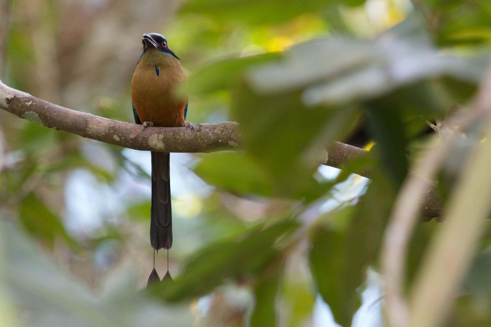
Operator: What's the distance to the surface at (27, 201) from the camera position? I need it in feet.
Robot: 4.2
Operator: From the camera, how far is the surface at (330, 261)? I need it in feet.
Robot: 2.7
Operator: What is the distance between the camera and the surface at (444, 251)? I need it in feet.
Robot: 1.9
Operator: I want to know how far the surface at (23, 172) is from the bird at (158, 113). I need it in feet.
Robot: 0.8
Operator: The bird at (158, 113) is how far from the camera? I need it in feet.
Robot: 4.2
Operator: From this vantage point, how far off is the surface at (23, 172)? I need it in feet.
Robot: 4.1
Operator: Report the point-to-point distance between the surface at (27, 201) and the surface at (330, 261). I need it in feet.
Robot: 2.1
